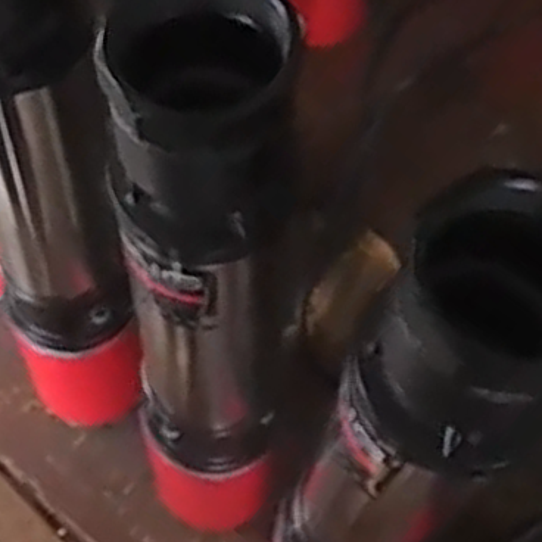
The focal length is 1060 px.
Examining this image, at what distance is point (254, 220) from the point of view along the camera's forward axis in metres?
0.335

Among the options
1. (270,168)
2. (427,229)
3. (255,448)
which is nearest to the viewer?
(427,229)

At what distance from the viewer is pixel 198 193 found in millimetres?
321

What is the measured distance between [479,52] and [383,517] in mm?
441

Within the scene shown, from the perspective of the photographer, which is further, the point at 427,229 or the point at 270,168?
the point at 270,168

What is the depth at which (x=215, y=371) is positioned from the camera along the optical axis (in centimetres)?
50.2

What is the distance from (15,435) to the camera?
68.9 cm

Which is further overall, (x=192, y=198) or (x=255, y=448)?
(x=255, y=448)

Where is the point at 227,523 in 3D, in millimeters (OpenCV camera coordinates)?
(-27, 159, 665)

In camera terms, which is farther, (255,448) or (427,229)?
(255,448)

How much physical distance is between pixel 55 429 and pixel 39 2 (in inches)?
15.57

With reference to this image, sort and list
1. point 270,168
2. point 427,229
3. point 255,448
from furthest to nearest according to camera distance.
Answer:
point 255,448
point 270,168
point 427,229

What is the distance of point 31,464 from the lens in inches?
26.89

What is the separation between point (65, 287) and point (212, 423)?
101 mm

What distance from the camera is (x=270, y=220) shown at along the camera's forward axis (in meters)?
0.340

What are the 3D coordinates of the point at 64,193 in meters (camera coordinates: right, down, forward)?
(-0.095, -0.036, 0.484)

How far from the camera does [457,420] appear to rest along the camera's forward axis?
29.8 cm

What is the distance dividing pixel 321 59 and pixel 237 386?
384 millimetres

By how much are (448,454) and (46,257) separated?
0.266 meters

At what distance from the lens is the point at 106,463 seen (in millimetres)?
681

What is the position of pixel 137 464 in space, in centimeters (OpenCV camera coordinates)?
(-8.6, 12.5, 67.8)

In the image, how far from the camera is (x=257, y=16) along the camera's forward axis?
0.291m

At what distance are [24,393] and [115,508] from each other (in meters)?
0.100
